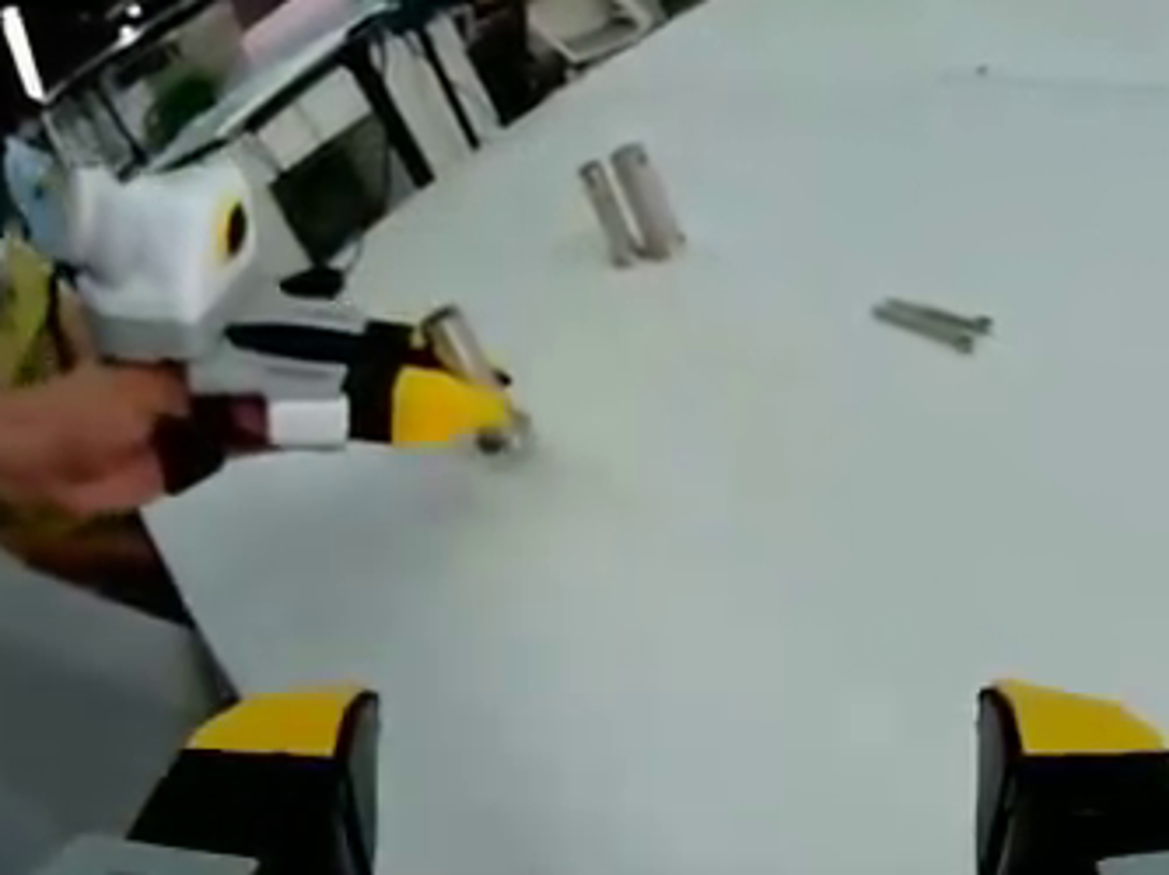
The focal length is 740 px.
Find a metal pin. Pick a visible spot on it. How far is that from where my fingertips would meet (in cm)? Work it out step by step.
Where the fingertips would meet: pixel (676, 709), depth ≈ 12.5 cm
Metal pin: pixel (635, 173), depth ≈ 38.8 cm
Forward = object depth - fingertip depth = 38.8 - 12.5 = 26.3 cm
Right of the fingertips ≈ -1.4 cm
Down from the fingertips ≈ -16.8 cm
Total distance = sqrt(forward^2 + right^2 + down^2) = sqrt(26.3^2 + (-1.4)^2 + (-16.8)^2) = 31.2 cm
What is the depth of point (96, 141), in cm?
384.8
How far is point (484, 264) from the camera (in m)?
0.50
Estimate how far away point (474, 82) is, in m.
2.21
